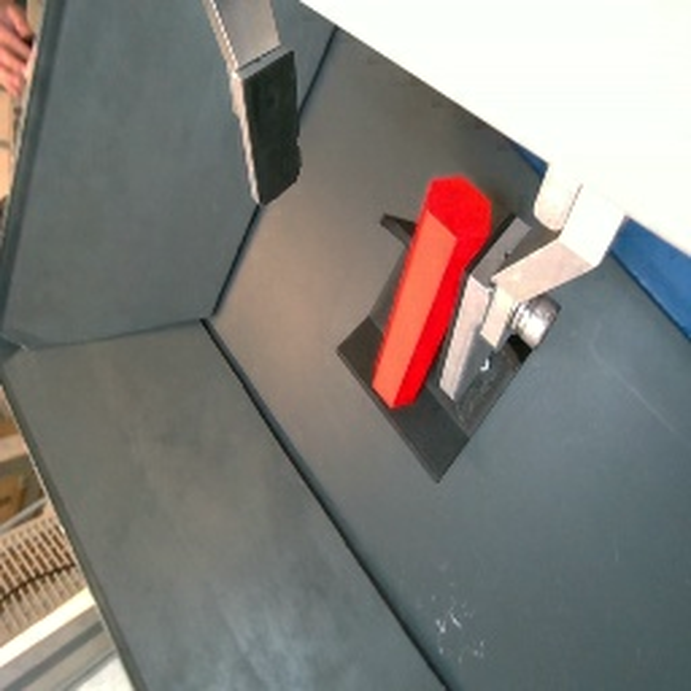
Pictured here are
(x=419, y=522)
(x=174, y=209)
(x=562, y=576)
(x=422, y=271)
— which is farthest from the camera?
(x=174, y=209)

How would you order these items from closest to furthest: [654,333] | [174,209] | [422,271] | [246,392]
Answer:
[422,271] → [654,333] → [174,209] → [246,392]

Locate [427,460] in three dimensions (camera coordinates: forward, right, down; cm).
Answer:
(33.8, 7.2, 6.9)

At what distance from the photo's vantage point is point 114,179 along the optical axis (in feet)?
1.377

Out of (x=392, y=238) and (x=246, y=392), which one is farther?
(x=246, y=392)

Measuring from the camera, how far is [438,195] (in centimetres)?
23.8

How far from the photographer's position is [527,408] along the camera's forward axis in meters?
0.329

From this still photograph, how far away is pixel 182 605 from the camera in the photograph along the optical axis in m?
0.397

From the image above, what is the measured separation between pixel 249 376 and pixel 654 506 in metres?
0.375

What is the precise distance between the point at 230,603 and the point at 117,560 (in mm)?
118

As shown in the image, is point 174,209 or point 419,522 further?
point 174,209

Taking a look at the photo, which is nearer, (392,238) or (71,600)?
(392,238)

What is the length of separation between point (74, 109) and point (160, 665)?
39.4cm

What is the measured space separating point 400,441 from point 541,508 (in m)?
0.122

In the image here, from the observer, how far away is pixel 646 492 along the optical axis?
0.964 ft

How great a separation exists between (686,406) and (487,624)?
201 mm

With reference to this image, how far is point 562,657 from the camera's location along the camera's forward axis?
331 millimetres

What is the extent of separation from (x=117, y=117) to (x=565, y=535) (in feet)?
1.565

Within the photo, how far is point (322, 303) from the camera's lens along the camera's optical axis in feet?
1.374

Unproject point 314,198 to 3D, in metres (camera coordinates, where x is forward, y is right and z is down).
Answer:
(0.414, -0.023, -0.108)

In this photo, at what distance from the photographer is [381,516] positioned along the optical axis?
40.5 cm

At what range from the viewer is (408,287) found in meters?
0.271

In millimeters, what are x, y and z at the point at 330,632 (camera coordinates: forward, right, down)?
(390, -7, 201)
